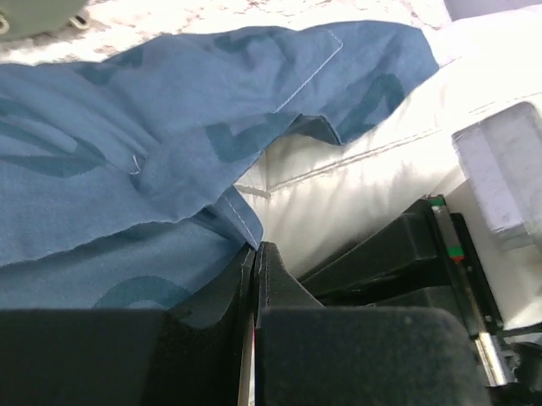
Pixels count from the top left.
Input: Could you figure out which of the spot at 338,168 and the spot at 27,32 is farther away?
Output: spot at 27,32
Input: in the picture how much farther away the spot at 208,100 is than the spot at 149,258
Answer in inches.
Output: 1.3
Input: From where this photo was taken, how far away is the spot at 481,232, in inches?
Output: 5.2
